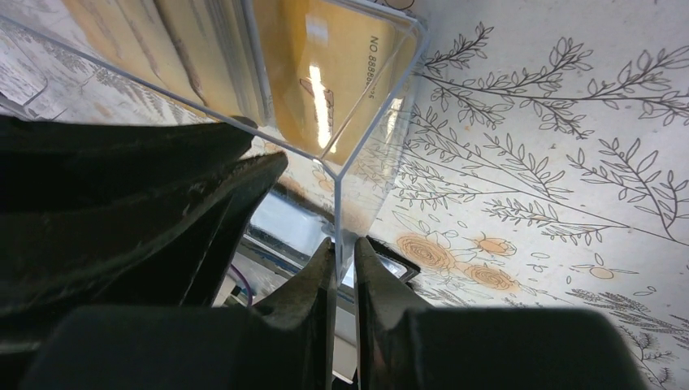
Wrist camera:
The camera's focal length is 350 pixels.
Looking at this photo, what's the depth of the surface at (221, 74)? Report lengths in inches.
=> Approximately 6.4 in.
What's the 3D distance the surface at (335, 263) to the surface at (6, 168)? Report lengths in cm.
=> Approximately 8.8 cm.
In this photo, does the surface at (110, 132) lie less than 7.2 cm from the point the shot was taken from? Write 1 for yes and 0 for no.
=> 0
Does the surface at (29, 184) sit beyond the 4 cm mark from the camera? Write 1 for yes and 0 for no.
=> 1
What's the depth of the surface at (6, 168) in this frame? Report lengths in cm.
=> Approximately 8.6 cm.
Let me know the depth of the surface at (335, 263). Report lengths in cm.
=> Approximately 11.0 cm.
